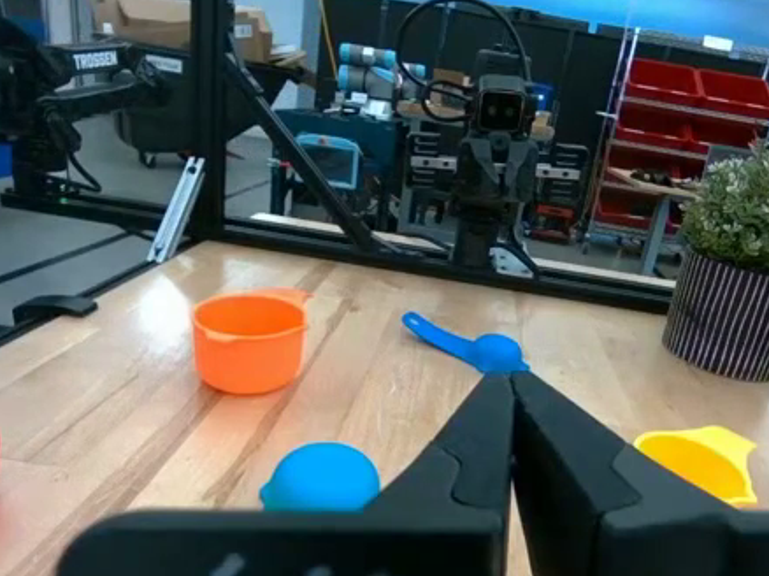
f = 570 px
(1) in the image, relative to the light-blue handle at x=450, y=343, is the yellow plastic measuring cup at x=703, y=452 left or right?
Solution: right
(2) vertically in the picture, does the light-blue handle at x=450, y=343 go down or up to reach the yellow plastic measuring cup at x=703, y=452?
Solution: down
